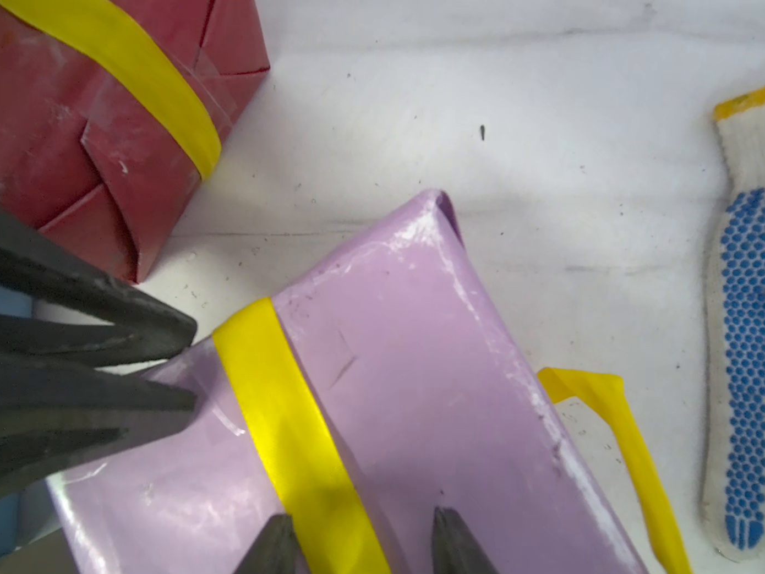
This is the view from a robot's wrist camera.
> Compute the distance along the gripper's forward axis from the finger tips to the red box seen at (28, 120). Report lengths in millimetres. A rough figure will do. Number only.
70
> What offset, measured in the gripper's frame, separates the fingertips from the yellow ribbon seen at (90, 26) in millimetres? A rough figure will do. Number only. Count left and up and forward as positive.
[88, 115, 84]
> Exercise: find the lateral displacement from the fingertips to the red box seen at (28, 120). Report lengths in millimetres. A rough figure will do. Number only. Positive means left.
107
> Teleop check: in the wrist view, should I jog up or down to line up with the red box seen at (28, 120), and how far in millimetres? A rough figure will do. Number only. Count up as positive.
89
